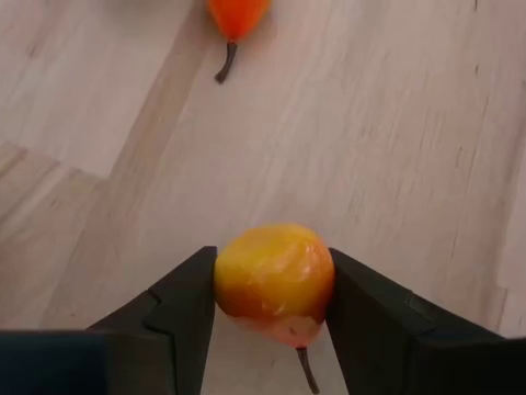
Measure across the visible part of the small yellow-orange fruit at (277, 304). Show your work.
True size ≈ 2.9 cm
Edge pixels: (215, 295), (325, 311)
Size in pixels = √((325 − 215)² + (311 − 295)²) = 111 px
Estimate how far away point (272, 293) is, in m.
0.082
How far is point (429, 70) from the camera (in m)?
0.139
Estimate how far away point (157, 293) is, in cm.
7.2
